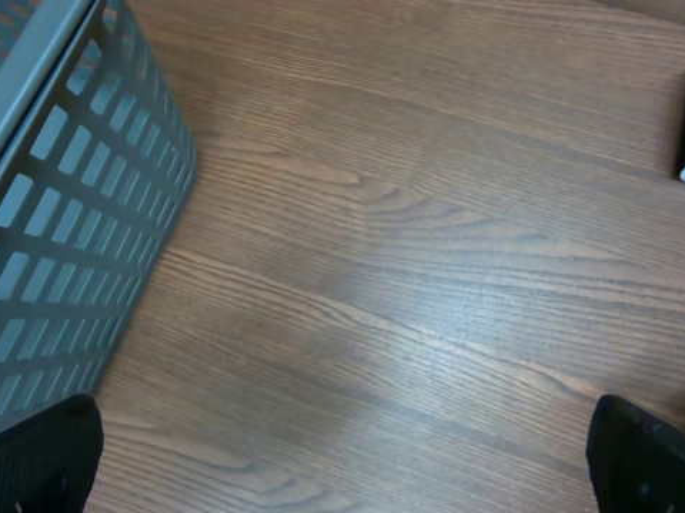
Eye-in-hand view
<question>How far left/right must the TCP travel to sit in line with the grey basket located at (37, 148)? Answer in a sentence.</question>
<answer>Laterally, the grey basket lies away from the gripper tips by 141 millimeters to the left.</answer>
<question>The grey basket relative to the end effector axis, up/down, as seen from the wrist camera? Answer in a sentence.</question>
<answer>In the gripper frame, the vertical correction needed to align with the grey basket is 22 millimeters up.</answer>
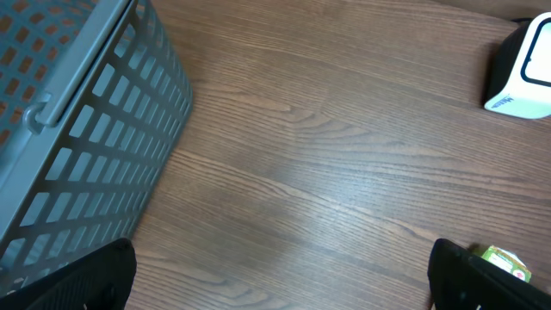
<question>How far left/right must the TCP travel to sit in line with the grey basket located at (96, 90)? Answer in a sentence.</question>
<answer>Laterally, the grey basket lies away from the gripper tips by 141 millimeters to the left.</answer>
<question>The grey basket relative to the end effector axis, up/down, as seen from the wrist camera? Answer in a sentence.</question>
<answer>In the gripper frame, the vertical correction needed to align with the grey basket is 22 millimeters up.</answer>
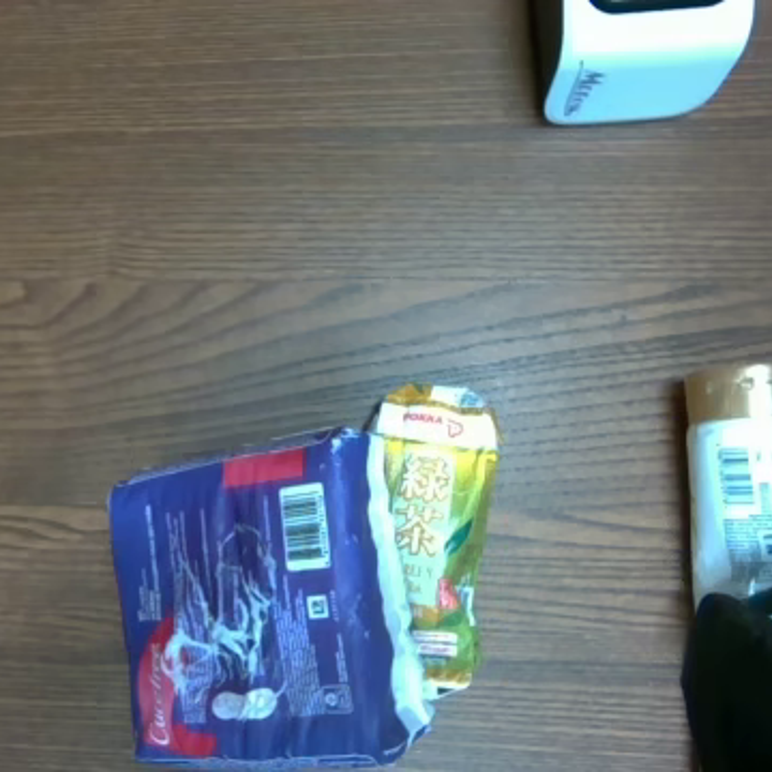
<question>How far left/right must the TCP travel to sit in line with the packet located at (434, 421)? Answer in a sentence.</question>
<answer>Laterally, the packet located at (434, 421) lies away from the gripper tips by 61 millimeters to the right.</answer>
